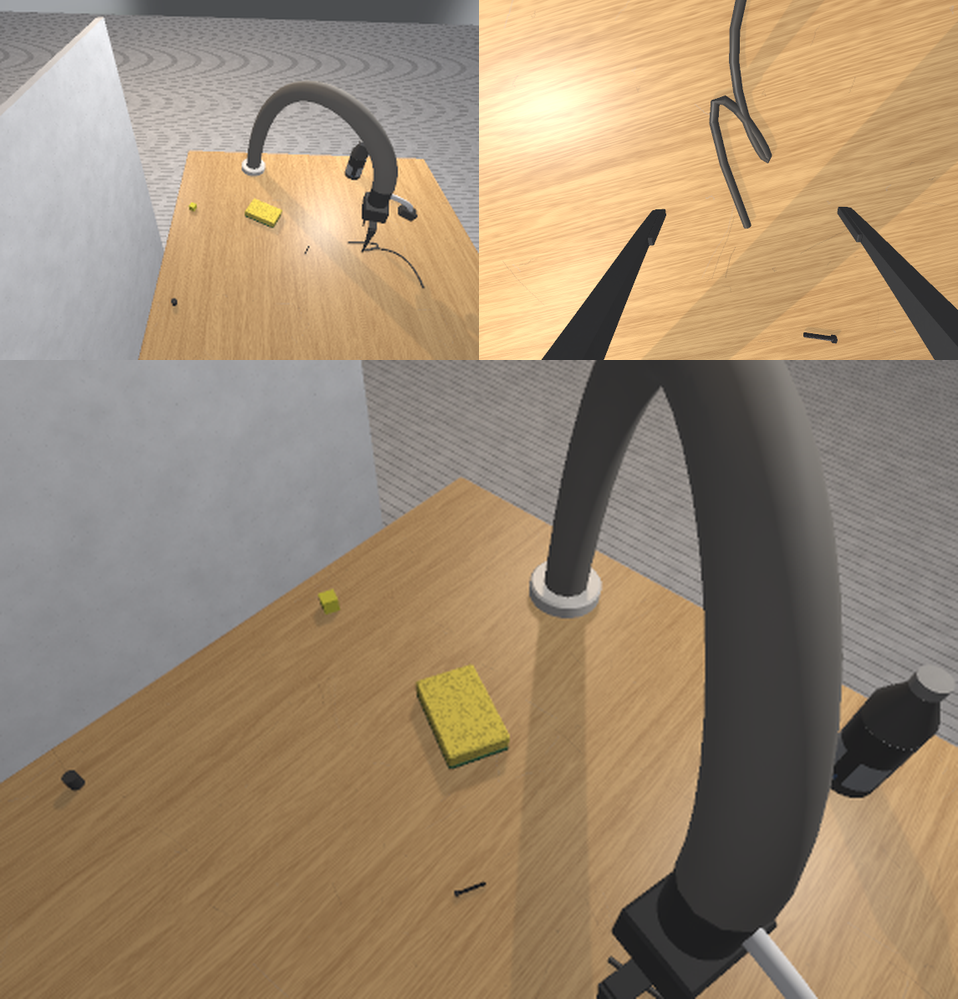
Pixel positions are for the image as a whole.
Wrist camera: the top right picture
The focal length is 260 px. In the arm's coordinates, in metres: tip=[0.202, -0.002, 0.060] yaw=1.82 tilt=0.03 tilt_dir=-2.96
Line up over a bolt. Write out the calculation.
Bolt: pixel (821, 336)
Spot straight below the gripper: (747, 180)
Gap right in the picture ≈ 0.066 m
Gap up in the picture ≈ -0.149 m
Picture right, in the arm's axes = (cos(yaw), sin(yaw)) = (cos(1.82), sin(1.82)) = (-0.247, 0.969)
Picture up, in the arm's axes = (-sin(yaw), cos(yaw)) = (-0.969, -0.247)
Move = gap right * picture right + gap up * picture up = 0.066 * (-0.247, 0.969) + (-0.149) * (-0.969, -0.247) = (0.128, 0.101) m
New position = tip + move = (0.202, -0.002) + (0.128, 0.101) = (0.330, 0.099) m
Length of the move = sqrt(0.128^2 + 0.101^2) = 0.163 m
Lined up before the move (within 0.02 m)? 0.163 >= 0.02, so no
